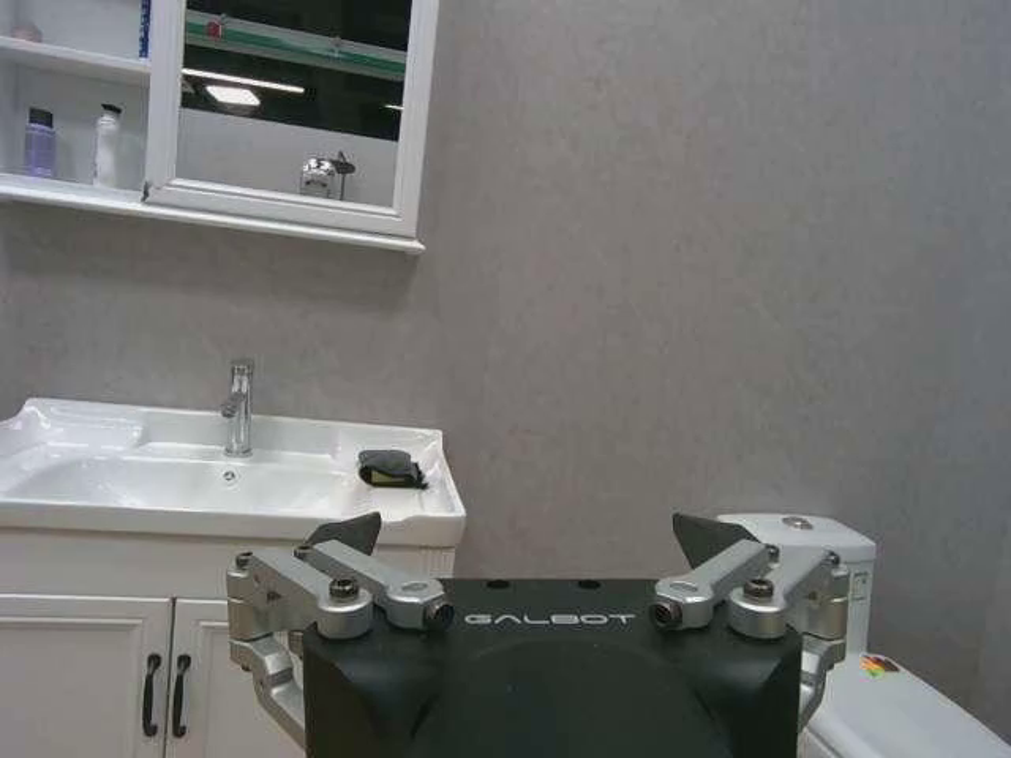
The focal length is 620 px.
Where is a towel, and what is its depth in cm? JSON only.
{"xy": [389, 468], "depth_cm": 110.0}
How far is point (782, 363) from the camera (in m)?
1.410
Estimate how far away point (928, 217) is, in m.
1.408
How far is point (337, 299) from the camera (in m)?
1.235
